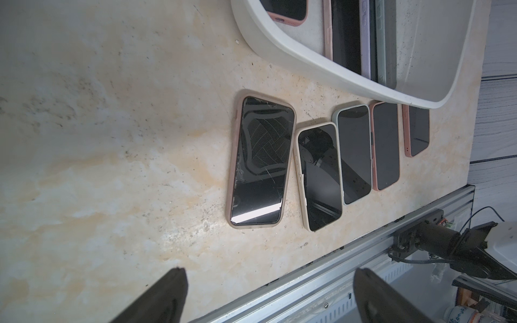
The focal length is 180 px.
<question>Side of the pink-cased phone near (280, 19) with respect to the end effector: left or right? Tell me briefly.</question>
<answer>It's right for the pink-cased phone near (280, 19).</answer>
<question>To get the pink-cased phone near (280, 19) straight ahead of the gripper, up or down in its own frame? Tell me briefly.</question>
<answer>Shift up.</answer>
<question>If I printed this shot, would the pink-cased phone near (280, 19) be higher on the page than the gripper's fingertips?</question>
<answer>Yes.</answer>
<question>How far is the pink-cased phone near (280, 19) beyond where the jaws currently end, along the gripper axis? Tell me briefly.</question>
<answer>It's 0.199 m.</answer>
